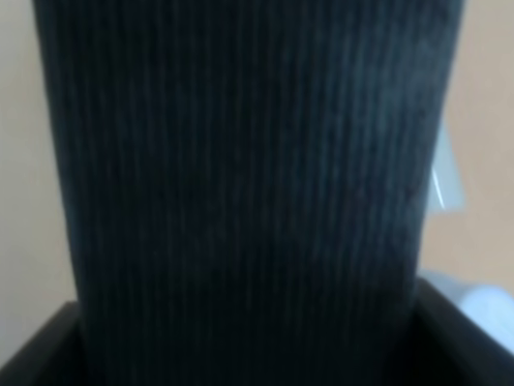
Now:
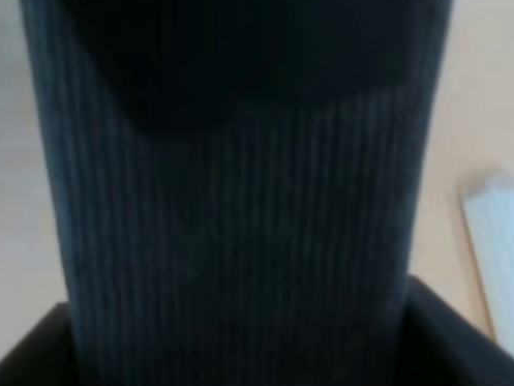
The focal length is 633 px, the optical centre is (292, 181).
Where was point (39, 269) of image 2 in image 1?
out of view
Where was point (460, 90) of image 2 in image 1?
out of view
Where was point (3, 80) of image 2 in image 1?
out of view
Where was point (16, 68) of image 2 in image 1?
out of view
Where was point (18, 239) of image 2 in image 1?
out of view
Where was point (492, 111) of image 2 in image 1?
out of view
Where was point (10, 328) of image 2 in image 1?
out of view
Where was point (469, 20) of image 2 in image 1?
out of view
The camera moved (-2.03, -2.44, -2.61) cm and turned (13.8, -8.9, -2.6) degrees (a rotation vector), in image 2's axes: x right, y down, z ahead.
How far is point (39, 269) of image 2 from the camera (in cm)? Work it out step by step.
In image 1: out of view, so can't triangulate
Estimated depth ≈ 38.4 cm
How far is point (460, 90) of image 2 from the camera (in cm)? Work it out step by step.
In image 1: out of view, so can't triangulate
Estimated depth ≈ 52.7 cm
